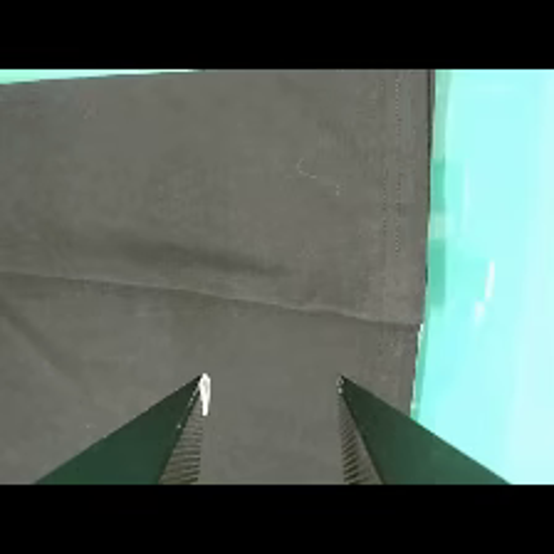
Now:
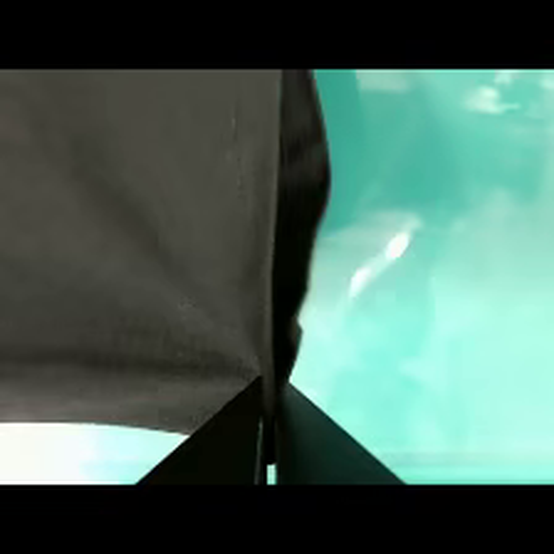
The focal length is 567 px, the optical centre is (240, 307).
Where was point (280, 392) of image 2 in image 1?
on the gripper
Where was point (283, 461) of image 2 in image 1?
on the gripper
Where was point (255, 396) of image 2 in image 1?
on the gripper
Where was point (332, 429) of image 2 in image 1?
on the gripper
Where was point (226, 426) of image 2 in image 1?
on the gripper
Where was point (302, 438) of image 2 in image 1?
on the gripper
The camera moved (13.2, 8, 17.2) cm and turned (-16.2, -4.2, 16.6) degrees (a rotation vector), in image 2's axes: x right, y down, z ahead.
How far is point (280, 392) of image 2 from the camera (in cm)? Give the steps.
Same point in image 1: it moves with the camera, so can't triangulate
Depth ≈ 15.1 cm
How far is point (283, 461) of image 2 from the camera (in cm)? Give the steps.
Same point in image 1: it moves with the camera, so can't triangulate
Depth ≈ 11.9 cm
